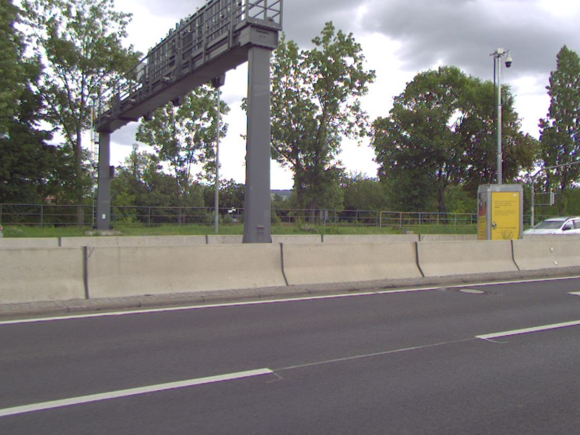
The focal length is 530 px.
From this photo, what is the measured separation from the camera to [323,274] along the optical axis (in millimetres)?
10176

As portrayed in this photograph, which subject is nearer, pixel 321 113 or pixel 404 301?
pixel 404 301

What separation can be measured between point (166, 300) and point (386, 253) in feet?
17.0

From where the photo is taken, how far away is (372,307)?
8.01 metres

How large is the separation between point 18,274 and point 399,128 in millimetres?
41248

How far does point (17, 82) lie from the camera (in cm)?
2418

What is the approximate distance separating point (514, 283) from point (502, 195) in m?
5.53

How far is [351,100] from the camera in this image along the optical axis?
140 feet

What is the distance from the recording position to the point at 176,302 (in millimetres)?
7902

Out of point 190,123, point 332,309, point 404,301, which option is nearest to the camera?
point 332,309

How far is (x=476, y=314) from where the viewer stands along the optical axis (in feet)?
25.4

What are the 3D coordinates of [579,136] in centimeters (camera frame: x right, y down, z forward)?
(2498, -676, 4713)

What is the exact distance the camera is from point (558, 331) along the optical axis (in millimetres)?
6928

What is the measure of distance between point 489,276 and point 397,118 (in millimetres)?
34921

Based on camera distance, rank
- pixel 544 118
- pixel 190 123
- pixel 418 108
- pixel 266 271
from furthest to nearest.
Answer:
pixel 544 118 → pixel 418 108 → pixel 190 123 → pixel 266 271

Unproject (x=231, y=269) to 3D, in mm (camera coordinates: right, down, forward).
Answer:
(-1026, 867, 9164)

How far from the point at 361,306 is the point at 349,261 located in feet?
9.13

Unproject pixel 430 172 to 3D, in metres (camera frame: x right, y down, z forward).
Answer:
(11.59, -3.59, 44.52)

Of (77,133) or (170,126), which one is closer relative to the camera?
(77,133)

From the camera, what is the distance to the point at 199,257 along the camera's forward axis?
29.3 ft

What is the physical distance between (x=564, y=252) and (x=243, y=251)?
1035cm

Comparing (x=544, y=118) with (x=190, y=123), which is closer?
(x=190, y=123)

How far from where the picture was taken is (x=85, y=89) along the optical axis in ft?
102
